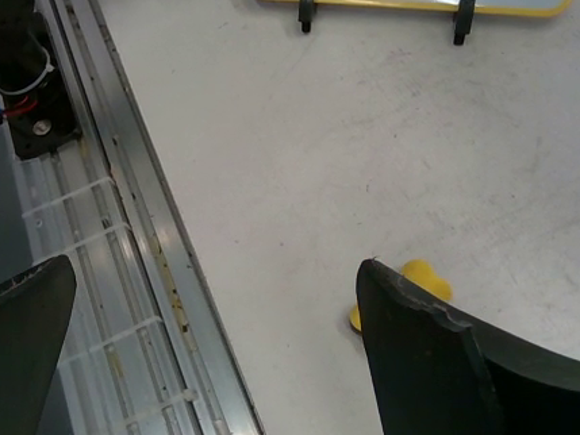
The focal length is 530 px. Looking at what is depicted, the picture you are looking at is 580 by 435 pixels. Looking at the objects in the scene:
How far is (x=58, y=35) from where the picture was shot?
1.930 feet

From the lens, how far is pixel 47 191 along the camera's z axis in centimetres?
49.6

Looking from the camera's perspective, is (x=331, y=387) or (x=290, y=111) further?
(x=290, y=111)

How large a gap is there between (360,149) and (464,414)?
40.1 cm

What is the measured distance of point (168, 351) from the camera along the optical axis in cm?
41.9

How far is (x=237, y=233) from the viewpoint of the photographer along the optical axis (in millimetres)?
452

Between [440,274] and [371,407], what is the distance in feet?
0.37

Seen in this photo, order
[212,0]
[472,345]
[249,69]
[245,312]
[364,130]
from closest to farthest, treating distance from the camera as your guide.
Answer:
[472,345] → [245,312] → [364,130] → [249,69] → [212,0]

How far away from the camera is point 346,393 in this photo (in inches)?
15.28

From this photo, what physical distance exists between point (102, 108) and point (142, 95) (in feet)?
0.15

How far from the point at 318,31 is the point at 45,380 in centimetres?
47.9

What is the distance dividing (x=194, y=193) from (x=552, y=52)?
0.35m

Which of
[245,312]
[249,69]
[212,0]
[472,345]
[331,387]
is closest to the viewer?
[472,345]

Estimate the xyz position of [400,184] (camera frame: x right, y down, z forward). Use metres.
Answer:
(0.092, -0.028, 0.454)

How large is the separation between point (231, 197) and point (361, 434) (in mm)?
217

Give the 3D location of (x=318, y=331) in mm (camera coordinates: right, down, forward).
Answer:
(21, 87, 410)

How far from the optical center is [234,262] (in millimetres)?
441

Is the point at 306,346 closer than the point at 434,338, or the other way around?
the point at 434,338

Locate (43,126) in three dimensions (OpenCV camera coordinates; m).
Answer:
(-0.251, -0.093, 0.517)

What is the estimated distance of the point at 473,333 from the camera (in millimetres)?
96

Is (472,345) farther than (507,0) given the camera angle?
No

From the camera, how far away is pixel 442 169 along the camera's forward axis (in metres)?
0.46

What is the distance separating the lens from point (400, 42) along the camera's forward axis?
0.52 metres
